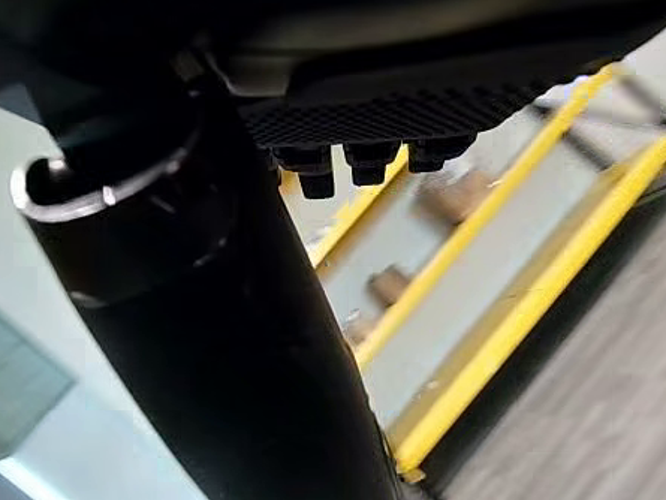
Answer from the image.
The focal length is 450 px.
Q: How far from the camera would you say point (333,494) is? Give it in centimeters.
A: 8.3
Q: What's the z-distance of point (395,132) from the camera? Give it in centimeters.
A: 8.9
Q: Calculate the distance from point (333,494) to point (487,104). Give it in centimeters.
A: 7.5
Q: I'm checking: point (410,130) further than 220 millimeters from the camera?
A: no
